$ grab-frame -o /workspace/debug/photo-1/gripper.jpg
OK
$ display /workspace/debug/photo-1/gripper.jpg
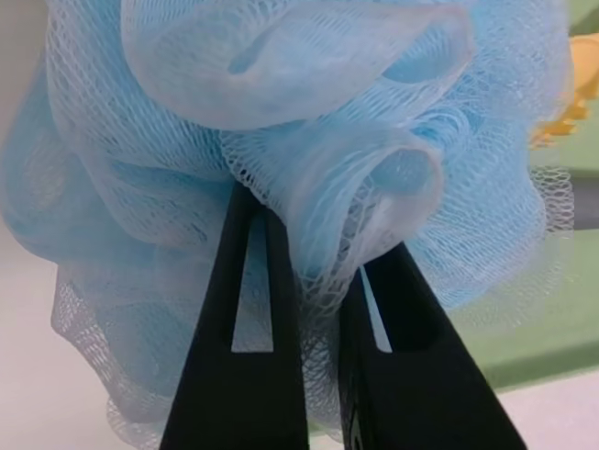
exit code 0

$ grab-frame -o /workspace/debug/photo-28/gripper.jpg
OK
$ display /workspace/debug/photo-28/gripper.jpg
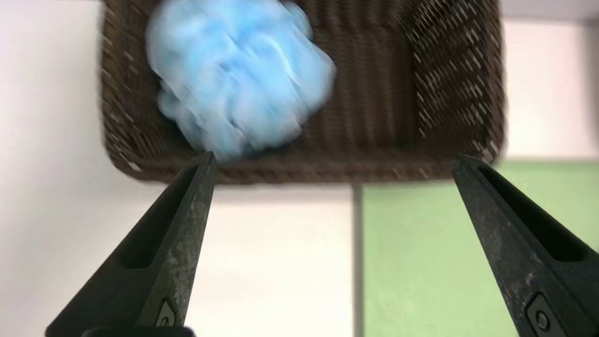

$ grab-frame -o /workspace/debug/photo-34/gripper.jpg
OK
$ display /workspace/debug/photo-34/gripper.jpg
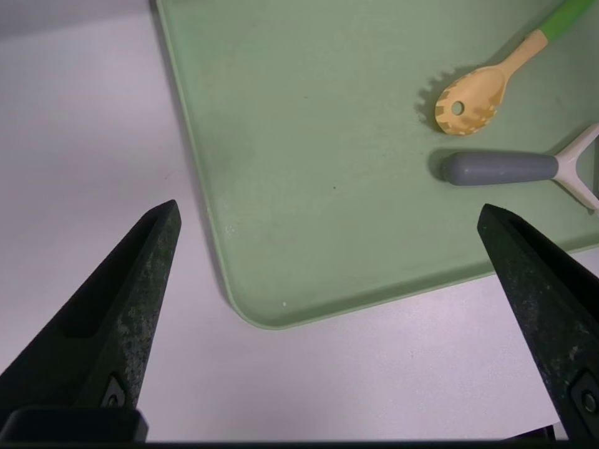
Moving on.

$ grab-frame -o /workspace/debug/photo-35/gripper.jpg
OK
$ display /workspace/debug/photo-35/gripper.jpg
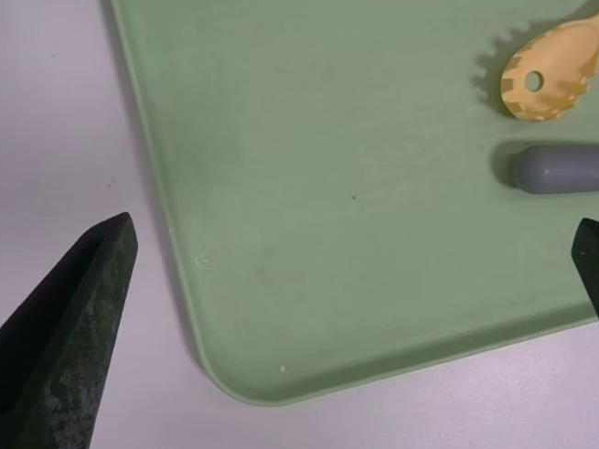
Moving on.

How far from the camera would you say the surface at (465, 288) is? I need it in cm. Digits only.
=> 29.6
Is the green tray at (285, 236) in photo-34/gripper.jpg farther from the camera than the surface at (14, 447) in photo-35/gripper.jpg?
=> Yes.
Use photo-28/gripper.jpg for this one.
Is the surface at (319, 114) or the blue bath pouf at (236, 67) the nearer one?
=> blue bath pouf at (236, 67)
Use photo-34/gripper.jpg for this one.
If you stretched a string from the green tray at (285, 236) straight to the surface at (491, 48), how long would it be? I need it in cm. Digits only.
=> 20.5
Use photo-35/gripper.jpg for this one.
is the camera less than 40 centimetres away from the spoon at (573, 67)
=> Yes.
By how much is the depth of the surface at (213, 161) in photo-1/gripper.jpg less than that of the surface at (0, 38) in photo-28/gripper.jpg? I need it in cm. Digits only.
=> 21.4
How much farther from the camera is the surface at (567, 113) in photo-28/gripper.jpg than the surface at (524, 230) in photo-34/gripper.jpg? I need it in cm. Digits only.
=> 26.7
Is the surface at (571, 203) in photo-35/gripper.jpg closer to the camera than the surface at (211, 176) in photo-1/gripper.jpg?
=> No.
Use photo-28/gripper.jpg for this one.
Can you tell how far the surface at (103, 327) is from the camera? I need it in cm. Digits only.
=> 6.4
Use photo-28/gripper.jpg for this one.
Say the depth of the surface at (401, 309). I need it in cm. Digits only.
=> 32.6
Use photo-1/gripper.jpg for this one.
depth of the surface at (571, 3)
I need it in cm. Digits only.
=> 26.8
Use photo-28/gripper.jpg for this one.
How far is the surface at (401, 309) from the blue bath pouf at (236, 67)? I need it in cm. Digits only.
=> 26.8
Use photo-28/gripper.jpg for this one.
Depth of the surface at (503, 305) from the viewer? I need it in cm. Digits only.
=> 33.0
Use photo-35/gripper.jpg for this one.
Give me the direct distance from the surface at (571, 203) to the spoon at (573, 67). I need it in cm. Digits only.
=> 6.7
